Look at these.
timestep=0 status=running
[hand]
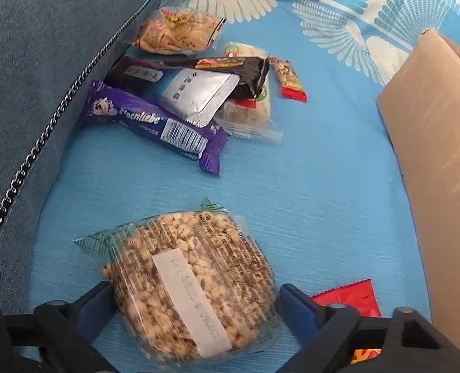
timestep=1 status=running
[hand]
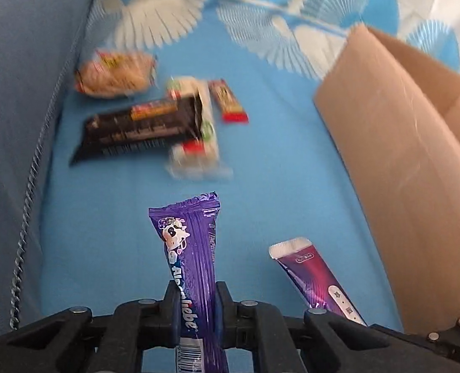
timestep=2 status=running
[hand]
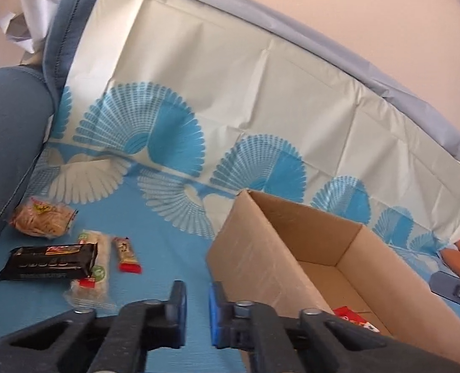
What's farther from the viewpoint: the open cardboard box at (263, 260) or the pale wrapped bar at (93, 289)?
open cardboard box

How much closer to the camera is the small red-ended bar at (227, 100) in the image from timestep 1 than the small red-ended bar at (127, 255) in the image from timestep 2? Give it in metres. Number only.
0.05

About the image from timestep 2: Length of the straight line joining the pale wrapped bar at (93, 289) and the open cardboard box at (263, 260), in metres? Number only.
0.19

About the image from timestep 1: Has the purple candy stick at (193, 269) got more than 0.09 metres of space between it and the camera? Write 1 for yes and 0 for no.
1

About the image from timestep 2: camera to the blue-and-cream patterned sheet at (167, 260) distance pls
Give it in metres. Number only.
0.43

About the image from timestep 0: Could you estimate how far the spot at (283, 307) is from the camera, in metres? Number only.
0.13

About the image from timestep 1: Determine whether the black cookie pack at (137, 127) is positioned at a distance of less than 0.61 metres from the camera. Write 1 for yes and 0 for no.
1

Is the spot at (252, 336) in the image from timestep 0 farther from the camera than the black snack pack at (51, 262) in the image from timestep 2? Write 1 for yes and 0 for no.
0

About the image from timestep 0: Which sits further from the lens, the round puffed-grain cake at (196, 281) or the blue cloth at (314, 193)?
blue cloth

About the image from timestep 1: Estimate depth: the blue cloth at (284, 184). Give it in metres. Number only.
0.29

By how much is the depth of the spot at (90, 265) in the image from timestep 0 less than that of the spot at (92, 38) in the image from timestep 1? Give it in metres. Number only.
0.20

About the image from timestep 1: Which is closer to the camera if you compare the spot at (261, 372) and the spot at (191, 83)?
spot at (261, 372)

